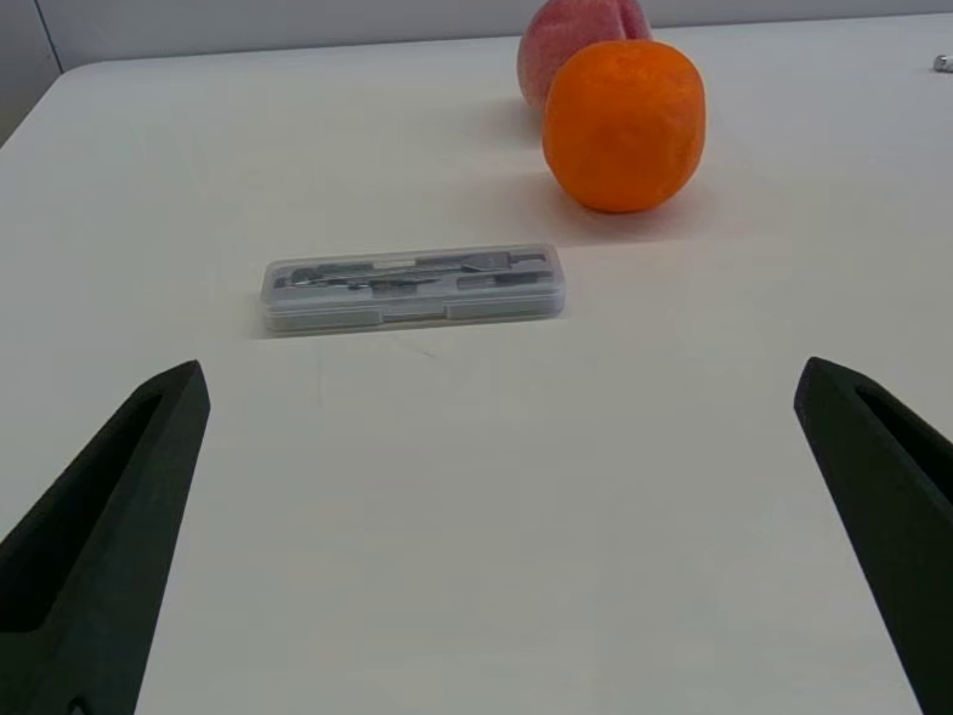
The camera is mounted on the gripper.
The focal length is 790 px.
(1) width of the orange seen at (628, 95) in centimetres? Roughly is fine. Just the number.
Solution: 7
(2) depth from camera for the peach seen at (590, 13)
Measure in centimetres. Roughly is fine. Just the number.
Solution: 41
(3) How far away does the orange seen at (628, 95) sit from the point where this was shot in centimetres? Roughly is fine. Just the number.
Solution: 34
